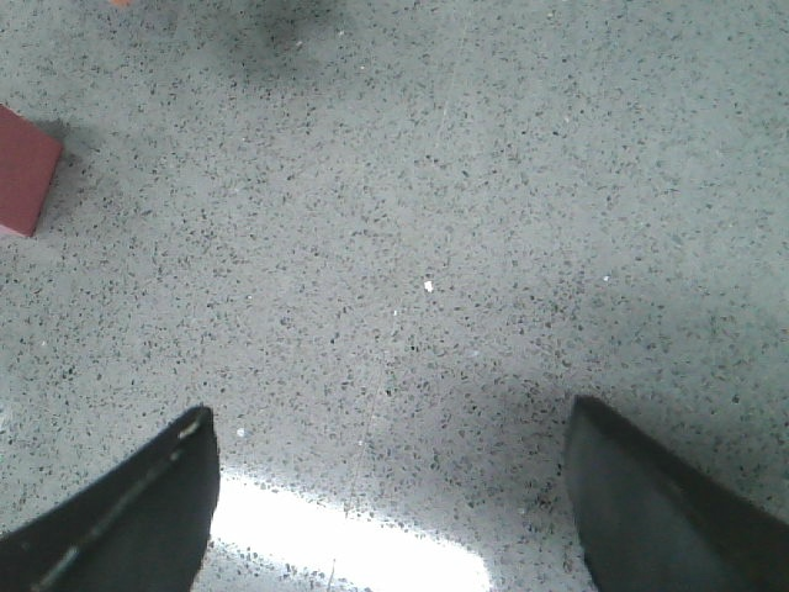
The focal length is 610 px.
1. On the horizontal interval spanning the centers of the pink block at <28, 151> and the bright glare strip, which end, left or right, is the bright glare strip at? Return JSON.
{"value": "right"}
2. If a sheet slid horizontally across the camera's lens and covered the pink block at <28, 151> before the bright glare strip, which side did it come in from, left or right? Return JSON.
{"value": "left"}
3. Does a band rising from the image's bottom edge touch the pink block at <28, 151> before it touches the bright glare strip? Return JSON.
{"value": "no"}
